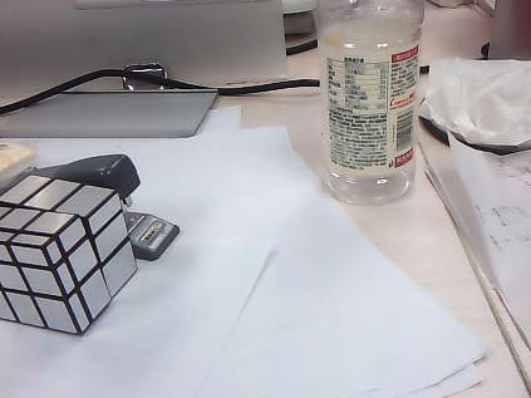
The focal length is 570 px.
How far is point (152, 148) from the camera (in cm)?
47.3
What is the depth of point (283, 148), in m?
0.463
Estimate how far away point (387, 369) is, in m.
0.271
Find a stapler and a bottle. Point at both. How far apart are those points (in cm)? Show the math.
Stapler: pixel (107, 177), depth ≈ 33.0 cm
Bottle: pixel (368, 67), depth ≈ 33.4 cm
Difference across the image ≈ 16.5 cm
Depth difference = 33.4 − 33.0 = 0.4 cm
Straight-line distance = √(difference across the image² + depth difference²) = √(16.5² + 0.4²) = 16.5 cm
